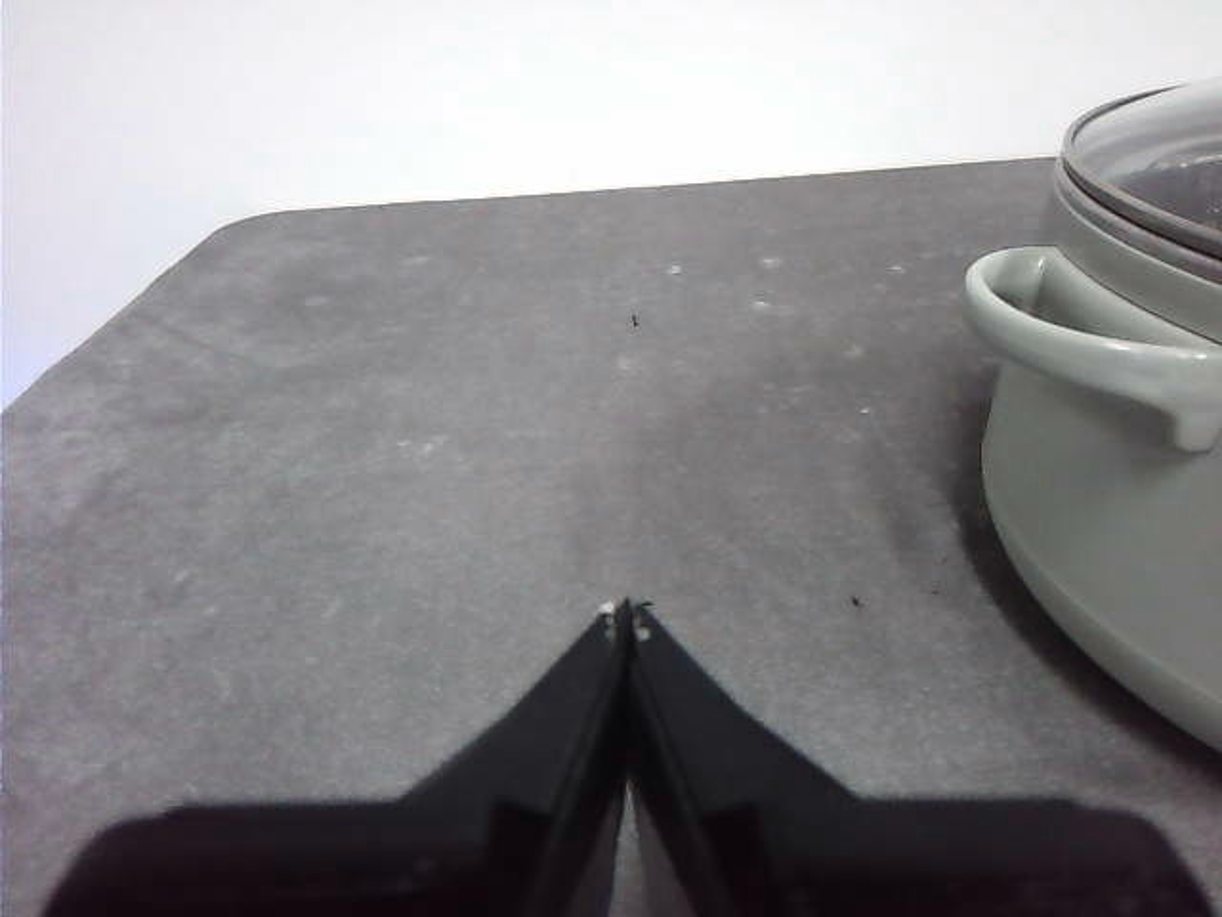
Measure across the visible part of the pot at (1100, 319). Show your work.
True span: about 17.7 cm
Opposite edges: (1094, 111), (1094, 656)
Span in the image = 656 - 111 = 545 px
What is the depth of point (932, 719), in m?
0.258
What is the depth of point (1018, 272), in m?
0.238
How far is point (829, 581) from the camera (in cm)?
31.1
